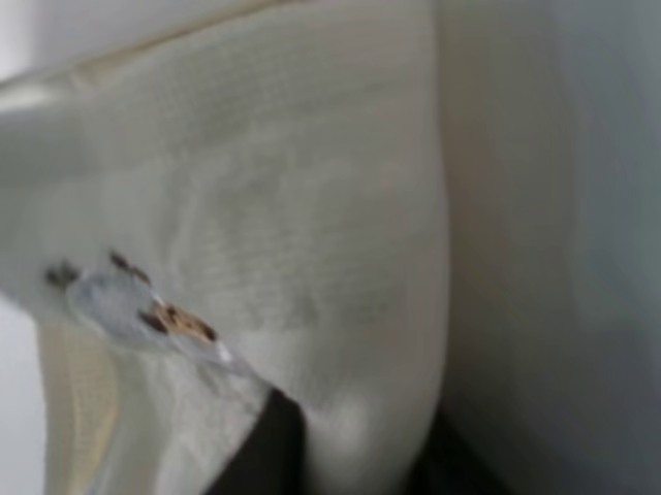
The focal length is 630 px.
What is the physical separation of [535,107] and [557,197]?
0.01 meters

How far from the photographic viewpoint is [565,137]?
3.65 inches

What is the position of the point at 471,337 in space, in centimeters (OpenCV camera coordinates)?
(2.6, 1.6, 11.7)

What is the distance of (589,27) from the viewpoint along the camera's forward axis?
0.09m

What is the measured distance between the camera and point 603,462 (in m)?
0.10

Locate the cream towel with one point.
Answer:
[310, 206]

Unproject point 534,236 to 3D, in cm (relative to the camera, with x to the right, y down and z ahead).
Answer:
(3.2, -0.2, 10.1)

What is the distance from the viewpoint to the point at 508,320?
0.361 ft

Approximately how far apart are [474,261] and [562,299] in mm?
17

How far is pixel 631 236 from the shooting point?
0.09m

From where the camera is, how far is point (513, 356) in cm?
11.1

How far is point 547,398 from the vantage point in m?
0.11

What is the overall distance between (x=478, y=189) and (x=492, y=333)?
0.03m

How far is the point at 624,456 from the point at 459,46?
70 mm

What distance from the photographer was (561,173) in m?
0.10
